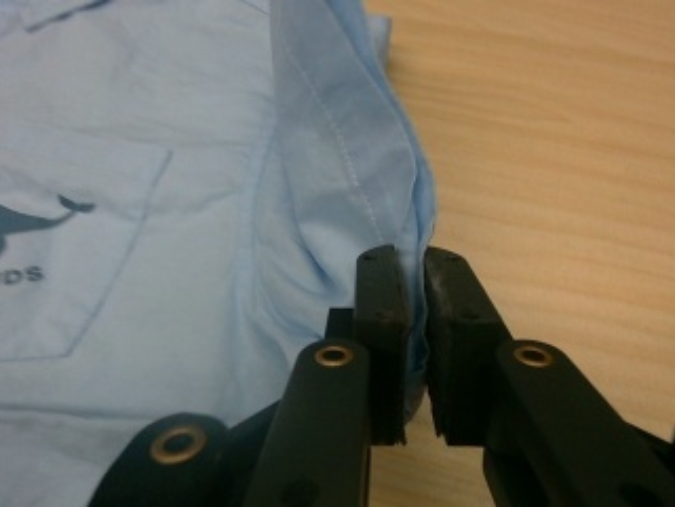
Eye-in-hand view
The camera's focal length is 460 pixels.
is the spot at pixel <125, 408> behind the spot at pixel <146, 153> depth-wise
no
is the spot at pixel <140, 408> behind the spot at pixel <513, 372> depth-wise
yes
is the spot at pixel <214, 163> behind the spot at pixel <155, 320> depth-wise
yes
